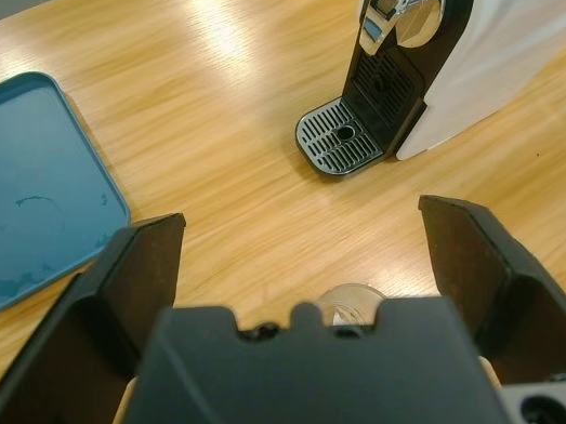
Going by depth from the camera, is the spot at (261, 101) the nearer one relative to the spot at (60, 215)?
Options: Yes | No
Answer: No
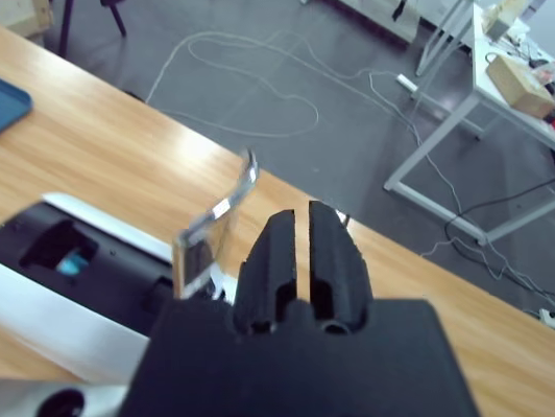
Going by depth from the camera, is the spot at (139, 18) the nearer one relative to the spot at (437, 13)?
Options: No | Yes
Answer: Yes
